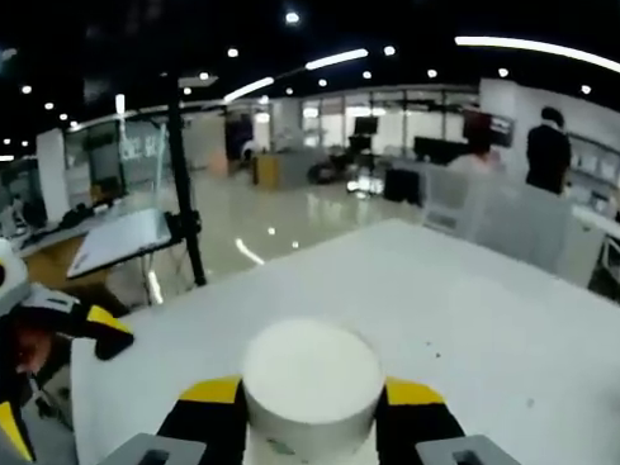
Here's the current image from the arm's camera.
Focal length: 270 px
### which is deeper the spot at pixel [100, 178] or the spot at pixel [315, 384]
The spot at pixel [100, 178].

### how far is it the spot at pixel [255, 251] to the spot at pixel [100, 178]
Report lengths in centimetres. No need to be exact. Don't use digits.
Four hundred sixty-three centimetres.

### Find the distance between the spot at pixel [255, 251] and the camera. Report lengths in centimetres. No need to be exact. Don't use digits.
Two hundred ninety centimetres.

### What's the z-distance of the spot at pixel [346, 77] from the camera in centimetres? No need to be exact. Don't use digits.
Five hundred twenty-seven centimetres.

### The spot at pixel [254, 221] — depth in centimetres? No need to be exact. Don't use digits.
Three hundred eighty-two centimetres.

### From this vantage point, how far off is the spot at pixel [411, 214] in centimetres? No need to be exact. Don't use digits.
Three hundred ninety-five centimetres.

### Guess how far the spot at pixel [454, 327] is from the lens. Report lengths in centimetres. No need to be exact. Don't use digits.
Forty-six centimetres.

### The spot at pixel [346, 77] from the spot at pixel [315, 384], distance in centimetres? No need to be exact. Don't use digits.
Six hundred thirty-three centimetres.

